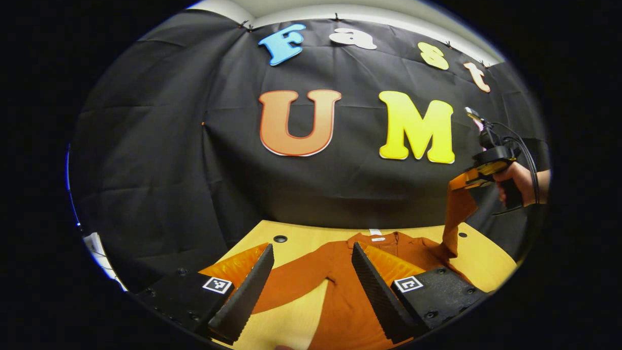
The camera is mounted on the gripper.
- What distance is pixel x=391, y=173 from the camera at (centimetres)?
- 53.2 centimetres.
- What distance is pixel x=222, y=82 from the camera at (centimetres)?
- 52.6 centimetres.
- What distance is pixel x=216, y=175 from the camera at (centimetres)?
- 62.4 centimetres.
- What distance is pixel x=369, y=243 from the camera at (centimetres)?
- 51.6 centimetres.
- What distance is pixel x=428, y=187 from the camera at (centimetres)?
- 51.3 centimetres.
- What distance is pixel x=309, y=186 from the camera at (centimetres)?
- 58.9 centimetres.
